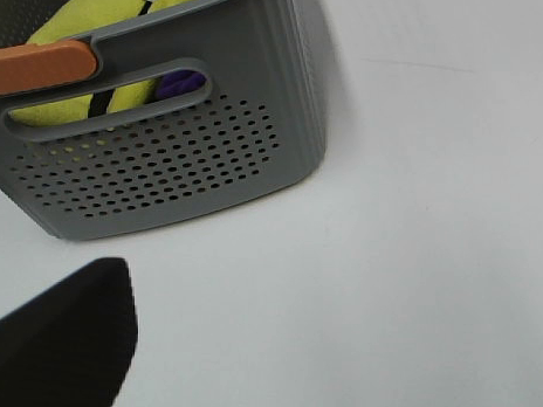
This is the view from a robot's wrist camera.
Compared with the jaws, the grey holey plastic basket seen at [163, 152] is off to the left.
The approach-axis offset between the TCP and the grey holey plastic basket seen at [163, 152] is 24.3 cm.
